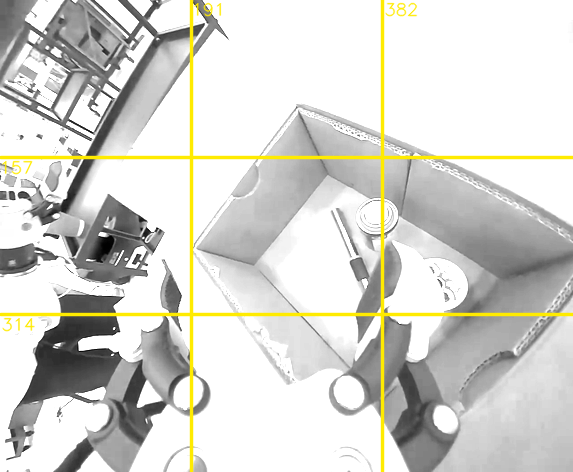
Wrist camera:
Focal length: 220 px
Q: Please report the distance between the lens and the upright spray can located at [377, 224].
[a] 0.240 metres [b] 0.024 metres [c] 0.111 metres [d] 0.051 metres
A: [a]
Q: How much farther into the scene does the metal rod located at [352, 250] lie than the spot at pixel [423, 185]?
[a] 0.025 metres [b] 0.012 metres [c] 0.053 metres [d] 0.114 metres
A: [d]
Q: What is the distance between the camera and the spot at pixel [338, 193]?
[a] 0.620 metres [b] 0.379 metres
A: [b]
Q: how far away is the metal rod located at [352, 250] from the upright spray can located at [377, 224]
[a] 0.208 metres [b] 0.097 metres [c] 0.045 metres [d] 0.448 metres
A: [b]
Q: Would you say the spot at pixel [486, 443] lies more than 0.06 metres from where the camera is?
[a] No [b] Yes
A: [b]
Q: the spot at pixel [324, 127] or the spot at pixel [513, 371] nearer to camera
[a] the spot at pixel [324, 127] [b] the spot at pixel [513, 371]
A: [b]
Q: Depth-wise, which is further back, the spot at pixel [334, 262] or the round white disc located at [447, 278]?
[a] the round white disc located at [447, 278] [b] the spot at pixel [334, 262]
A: [b]
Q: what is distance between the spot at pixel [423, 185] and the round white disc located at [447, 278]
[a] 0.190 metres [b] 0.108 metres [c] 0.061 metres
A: [b]
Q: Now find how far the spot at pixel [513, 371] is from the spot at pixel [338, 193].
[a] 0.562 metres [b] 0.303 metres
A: [b]
